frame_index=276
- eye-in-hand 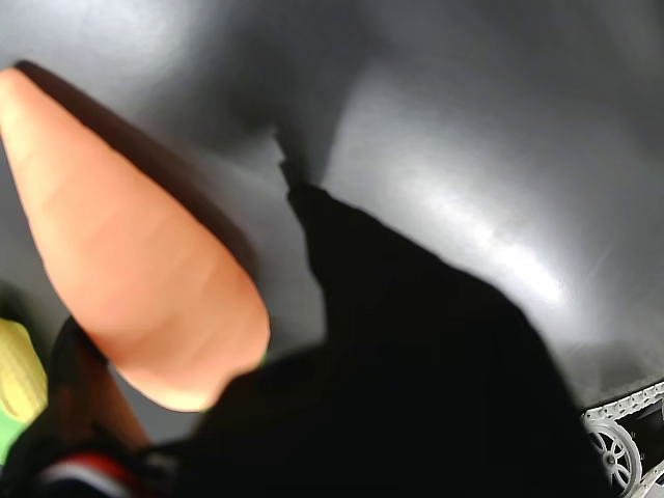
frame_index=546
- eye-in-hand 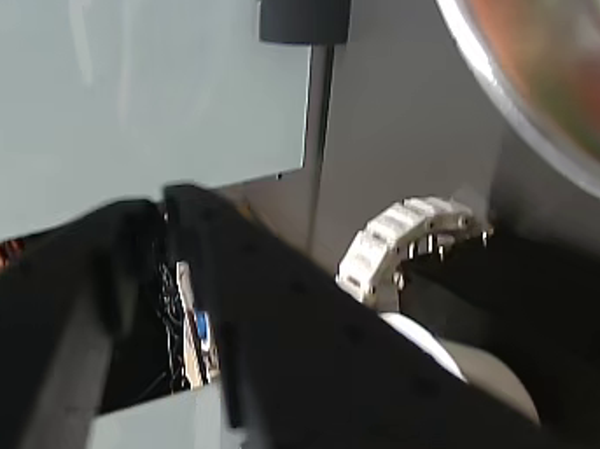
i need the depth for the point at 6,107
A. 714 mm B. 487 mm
B

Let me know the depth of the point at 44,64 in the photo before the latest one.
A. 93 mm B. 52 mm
A

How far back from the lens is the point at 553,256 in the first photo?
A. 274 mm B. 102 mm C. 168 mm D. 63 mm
C

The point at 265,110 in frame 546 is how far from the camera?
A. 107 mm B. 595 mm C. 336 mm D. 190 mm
B

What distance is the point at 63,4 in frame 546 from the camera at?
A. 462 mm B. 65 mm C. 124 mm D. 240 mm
A

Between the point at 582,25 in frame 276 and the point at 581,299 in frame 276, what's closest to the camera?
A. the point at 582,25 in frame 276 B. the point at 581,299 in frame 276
A

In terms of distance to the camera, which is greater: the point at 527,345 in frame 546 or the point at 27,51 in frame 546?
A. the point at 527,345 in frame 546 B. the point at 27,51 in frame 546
B

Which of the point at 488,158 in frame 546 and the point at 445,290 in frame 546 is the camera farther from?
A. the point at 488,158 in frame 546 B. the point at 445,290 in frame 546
A

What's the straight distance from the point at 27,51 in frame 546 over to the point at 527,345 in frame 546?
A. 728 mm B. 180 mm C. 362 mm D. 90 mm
C

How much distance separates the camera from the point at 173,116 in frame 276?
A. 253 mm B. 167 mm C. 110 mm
C

